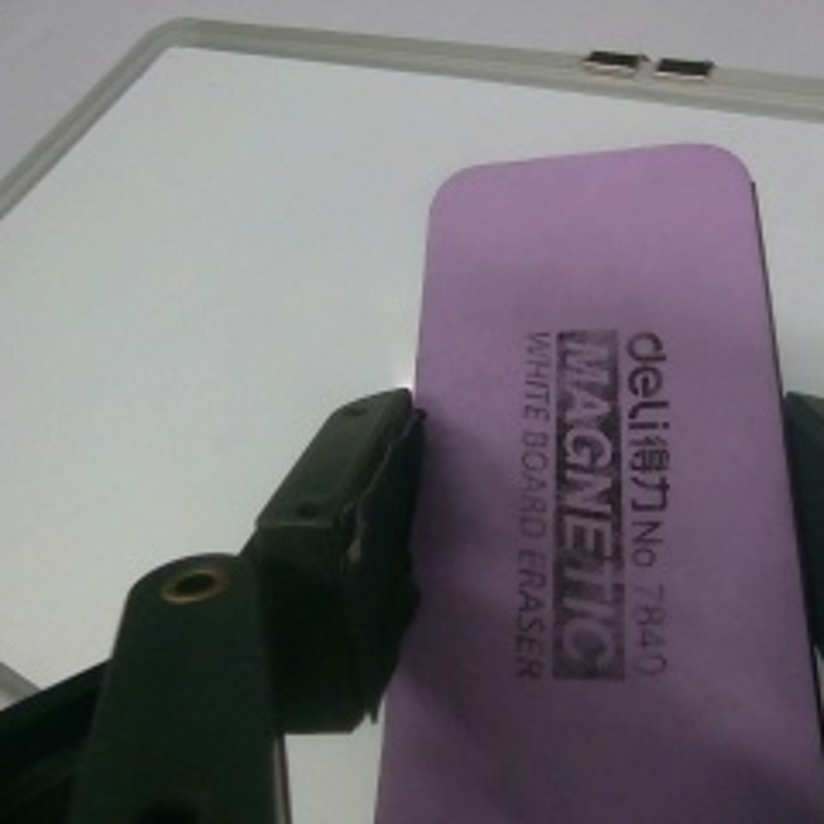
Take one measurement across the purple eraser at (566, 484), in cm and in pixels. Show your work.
True size ≈ 4.2 cm
Edges: (424, 484), (787, 484)
Size in pixels = 787 − 424 = 363 px
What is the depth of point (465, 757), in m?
0.079
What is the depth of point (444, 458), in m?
0.092
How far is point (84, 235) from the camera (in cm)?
27.4
